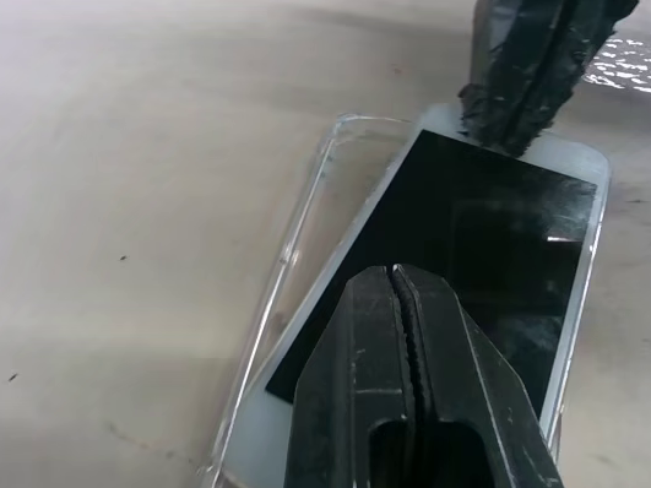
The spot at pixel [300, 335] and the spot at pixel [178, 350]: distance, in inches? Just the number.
1.0

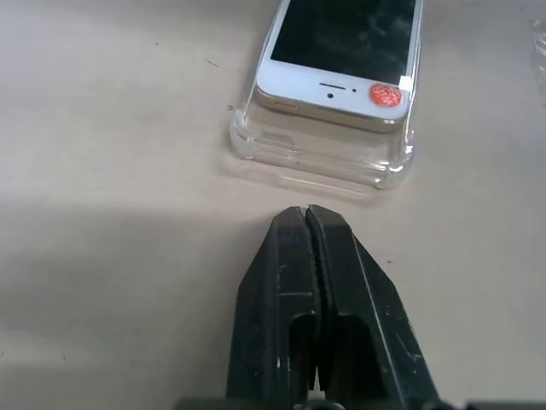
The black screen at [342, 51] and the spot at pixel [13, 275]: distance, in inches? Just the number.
5.1

